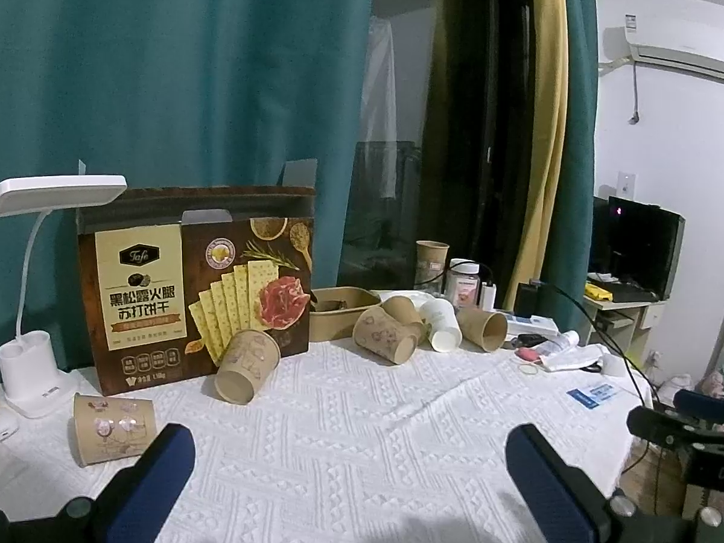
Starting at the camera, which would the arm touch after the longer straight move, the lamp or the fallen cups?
The fallen cups.
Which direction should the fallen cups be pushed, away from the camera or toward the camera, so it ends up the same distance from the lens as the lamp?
Toward the camera.
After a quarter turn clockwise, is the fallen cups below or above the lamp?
Below.
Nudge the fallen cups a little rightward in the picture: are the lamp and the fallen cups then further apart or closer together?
Further apart.
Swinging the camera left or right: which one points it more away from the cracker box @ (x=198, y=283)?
Right.
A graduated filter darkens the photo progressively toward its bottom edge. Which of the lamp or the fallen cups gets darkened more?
The fallen cups.
